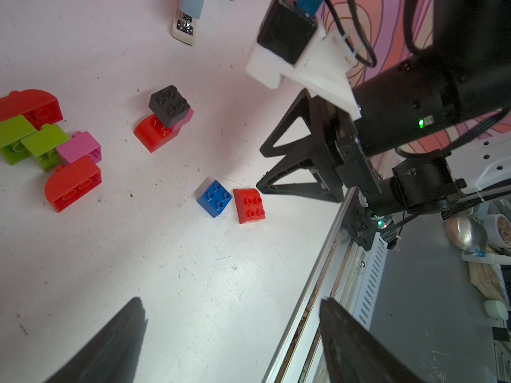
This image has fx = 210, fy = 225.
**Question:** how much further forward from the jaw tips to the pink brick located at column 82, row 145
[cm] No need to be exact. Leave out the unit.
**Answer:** 14

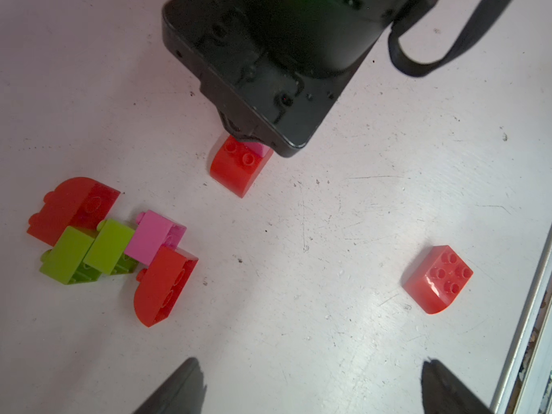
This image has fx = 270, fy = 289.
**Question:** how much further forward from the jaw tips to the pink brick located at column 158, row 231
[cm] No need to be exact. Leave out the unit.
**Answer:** 10

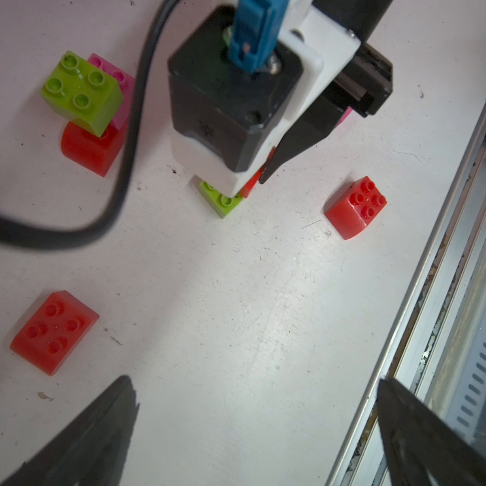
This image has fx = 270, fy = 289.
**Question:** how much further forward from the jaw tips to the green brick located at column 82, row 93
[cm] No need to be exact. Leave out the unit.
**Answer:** 12

